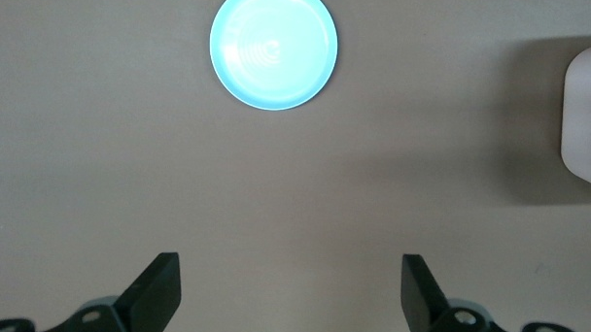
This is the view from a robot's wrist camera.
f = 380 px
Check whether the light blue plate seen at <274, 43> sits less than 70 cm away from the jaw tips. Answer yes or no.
Yes
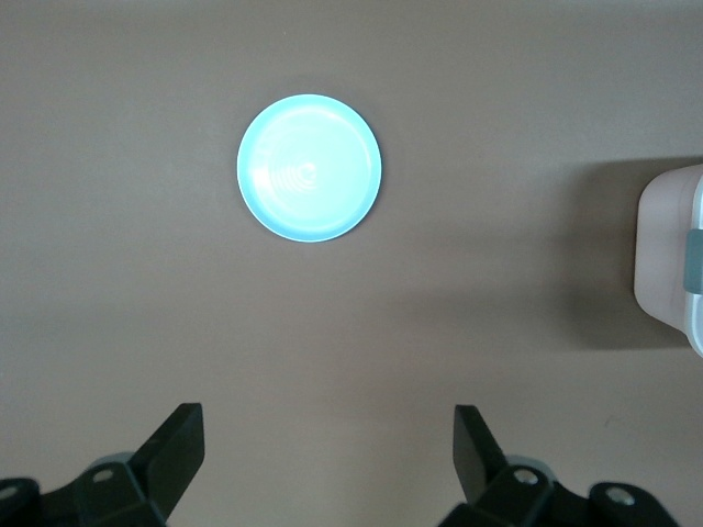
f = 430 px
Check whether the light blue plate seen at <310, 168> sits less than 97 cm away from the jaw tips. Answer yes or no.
Yes
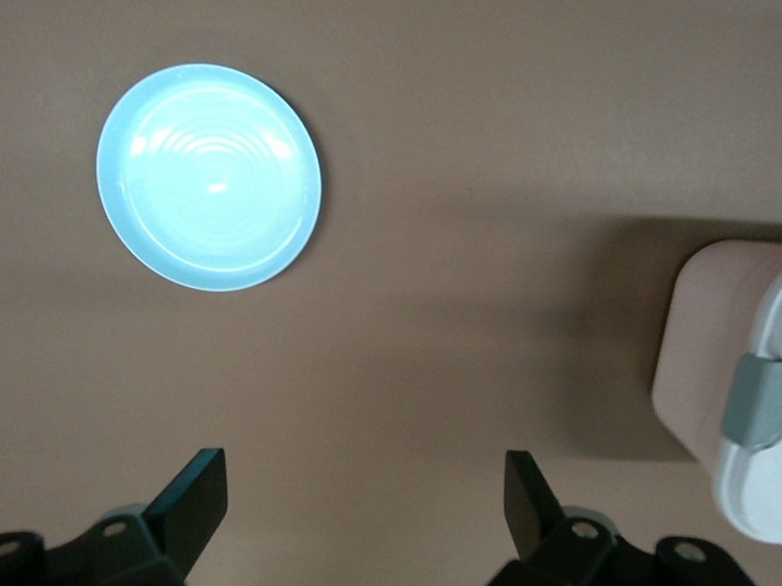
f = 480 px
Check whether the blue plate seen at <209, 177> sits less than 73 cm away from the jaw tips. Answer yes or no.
Yes
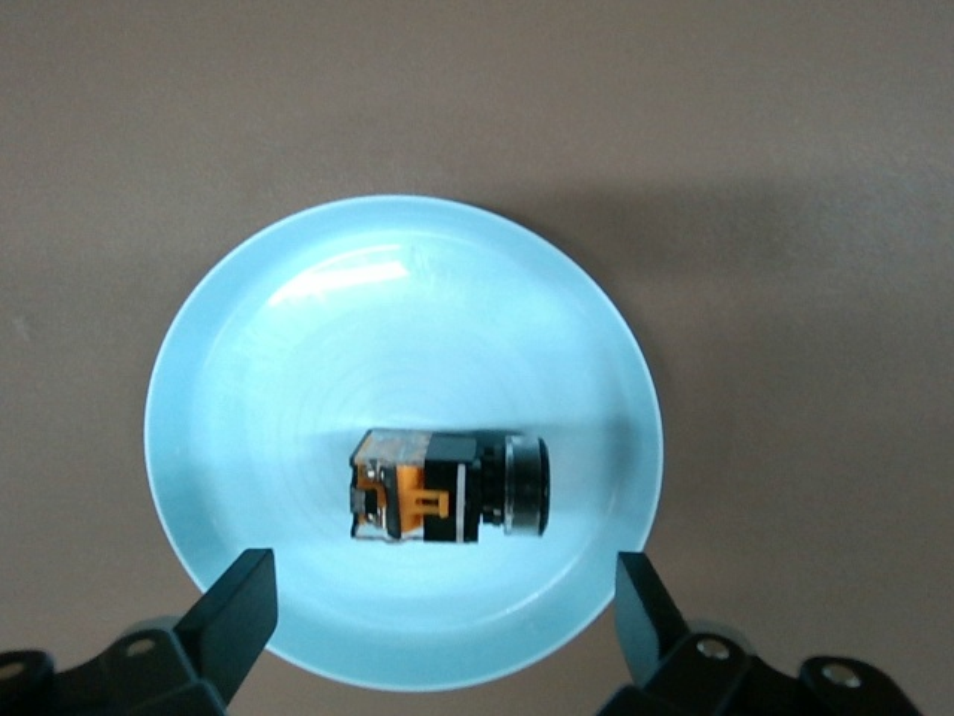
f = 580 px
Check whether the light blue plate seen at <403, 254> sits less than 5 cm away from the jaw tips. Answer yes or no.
No
